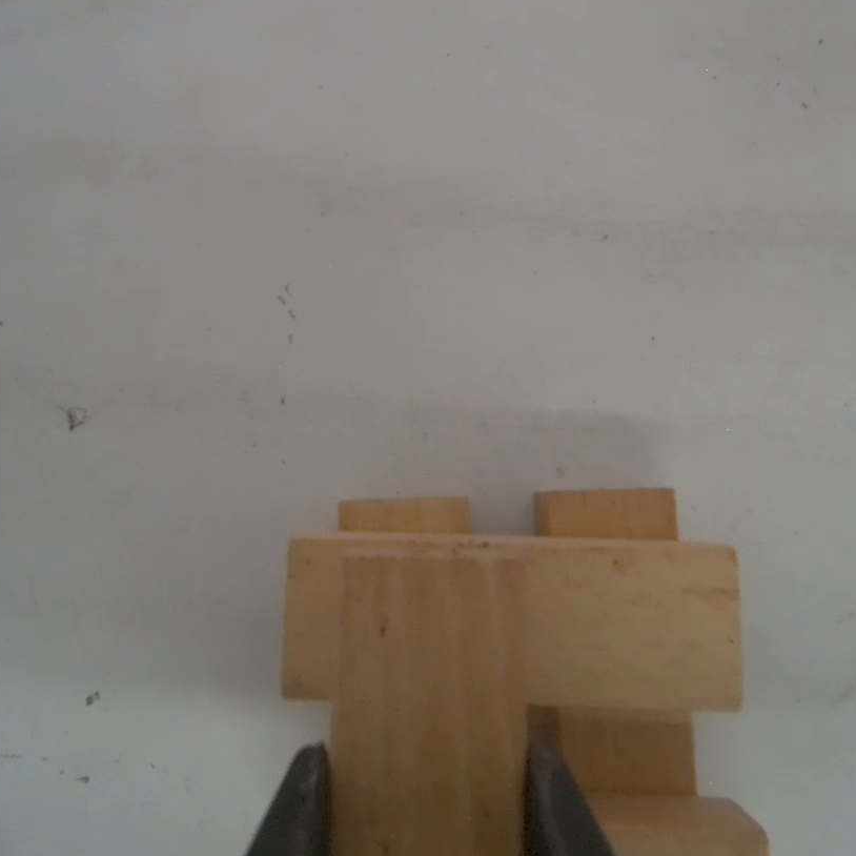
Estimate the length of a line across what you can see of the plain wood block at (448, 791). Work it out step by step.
Real size ≈ 2.2 cm
Opposite edges: (331, 790), (522, 793)
Apparent size = √((522 - 331)² + (793 - 790)²) = 191 px
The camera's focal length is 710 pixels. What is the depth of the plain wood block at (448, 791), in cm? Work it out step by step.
Depth = focal length × real size / apparent size = 710 × 2.2 / 191 = 8.2 cm
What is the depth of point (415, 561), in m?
0.090
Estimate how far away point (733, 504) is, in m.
0.147
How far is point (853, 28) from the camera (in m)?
0.163
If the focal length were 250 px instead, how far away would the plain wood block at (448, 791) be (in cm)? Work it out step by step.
Depth = focal length × real size / apparent size = 250 × 2.2 / 191 = 2.9 cm
